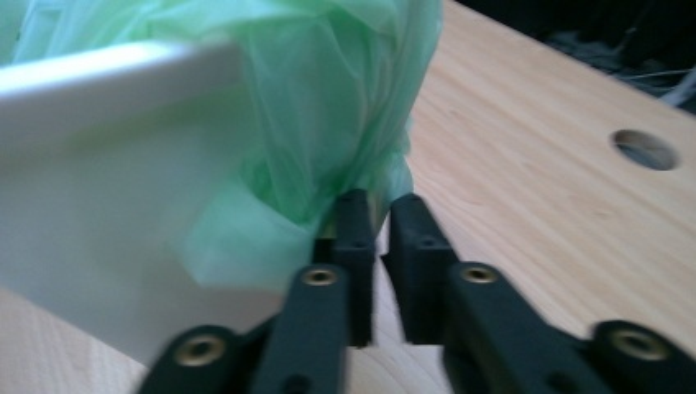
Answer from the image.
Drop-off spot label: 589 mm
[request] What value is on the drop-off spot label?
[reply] The drop-off spot label says 589 mm.
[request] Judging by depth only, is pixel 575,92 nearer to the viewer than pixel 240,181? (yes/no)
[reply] no
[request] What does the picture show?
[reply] A black gripper is at the edge of a thin green plastic bag that hangs over the rim of a white container on a light wooden table.
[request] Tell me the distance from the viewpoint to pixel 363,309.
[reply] It's about 7.6 cm away.
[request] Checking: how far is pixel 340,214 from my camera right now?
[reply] I'd estimate 9.1 cm.
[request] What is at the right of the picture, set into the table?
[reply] A round hole
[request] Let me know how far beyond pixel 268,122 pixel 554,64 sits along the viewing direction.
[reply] About 28.7 cm.
